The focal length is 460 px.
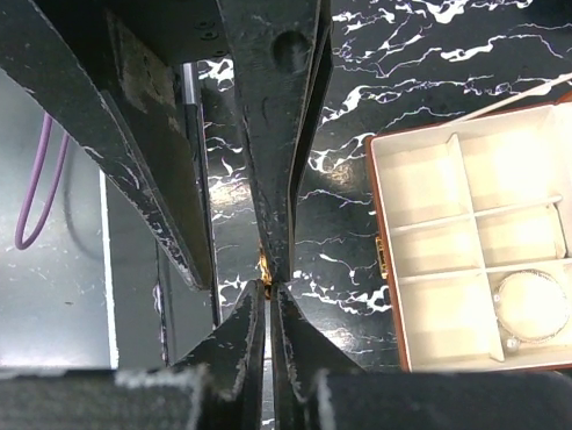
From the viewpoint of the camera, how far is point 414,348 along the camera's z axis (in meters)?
0.451

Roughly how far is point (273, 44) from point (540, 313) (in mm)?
441

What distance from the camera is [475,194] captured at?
465mm

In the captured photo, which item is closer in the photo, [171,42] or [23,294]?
[171,42]

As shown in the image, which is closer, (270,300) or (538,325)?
(270,300)

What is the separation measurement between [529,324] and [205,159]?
0.378 metres

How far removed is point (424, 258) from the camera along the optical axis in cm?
46.4

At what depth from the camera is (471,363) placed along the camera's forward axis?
0.432 metres

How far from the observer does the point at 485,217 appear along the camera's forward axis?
1.504 feet

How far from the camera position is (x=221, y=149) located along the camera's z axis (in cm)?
52.8

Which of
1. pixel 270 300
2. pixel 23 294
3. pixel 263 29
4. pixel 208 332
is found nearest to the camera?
pixel 263 29

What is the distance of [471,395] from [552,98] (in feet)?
1.729

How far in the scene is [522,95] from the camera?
0.477 metres

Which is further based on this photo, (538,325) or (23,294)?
(23,294)

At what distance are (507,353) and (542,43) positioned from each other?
319mm

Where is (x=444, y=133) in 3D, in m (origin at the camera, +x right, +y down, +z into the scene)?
(0.154, -0.079, 0.446)

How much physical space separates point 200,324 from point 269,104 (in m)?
0.430

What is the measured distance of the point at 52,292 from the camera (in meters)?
0.537

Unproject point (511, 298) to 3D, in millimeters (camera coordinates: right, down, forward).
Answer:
(219, 81, 443)

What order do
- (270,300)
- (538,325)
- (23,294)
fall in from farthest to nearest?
1. (23,294)
2. (538,325)
3. (270,300)

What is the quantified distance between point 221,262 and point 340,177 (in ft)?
0.532

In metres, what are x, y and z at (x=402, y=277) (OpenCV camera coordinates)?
(0.118, 0.063, 0.463)

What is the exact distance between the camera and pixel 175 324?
0.502m
